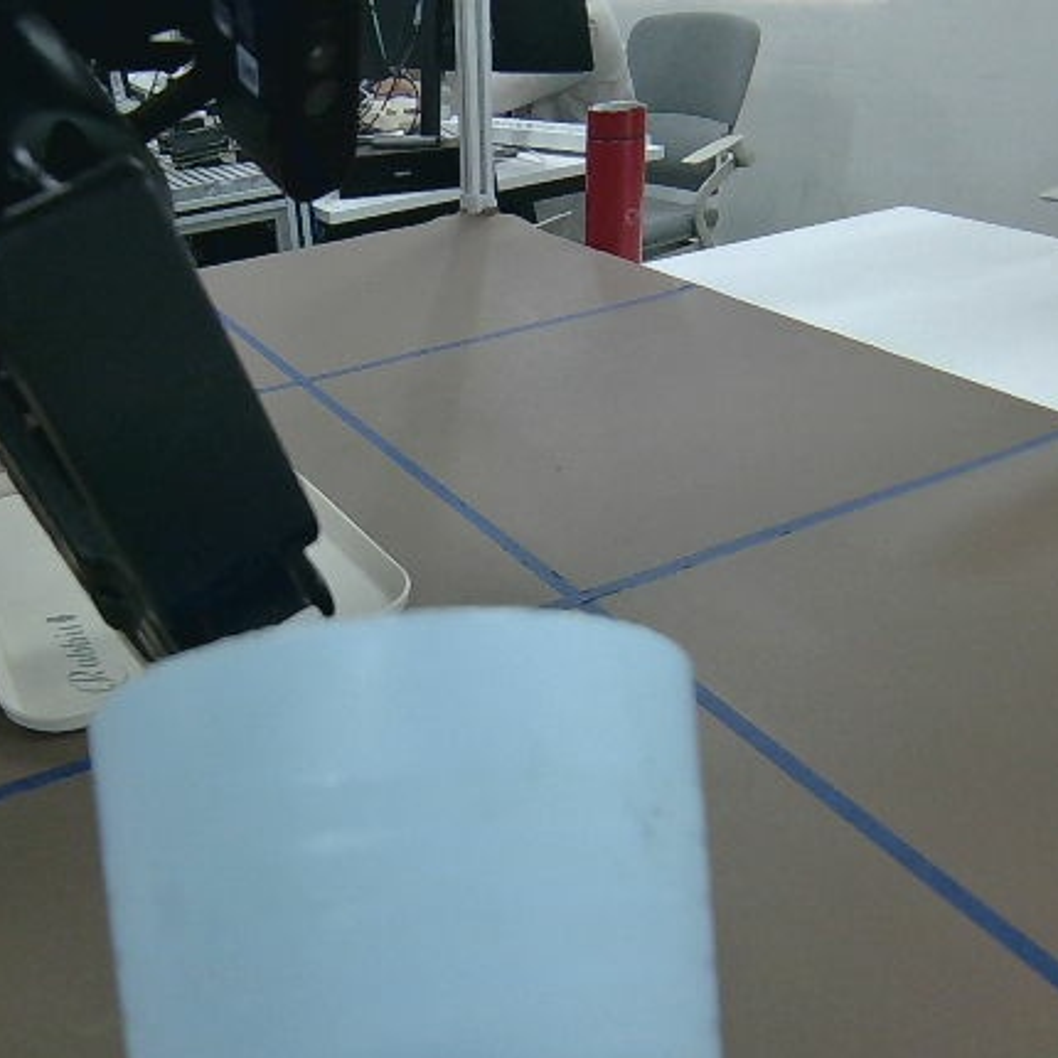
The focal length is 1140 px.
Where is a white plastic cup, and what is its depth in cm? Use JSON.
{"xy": [407, 862], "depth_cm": 12.0}
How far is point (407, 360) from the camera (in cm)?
95.4
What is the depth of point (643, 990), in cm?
12.5
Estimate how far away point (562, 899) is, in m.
0.12
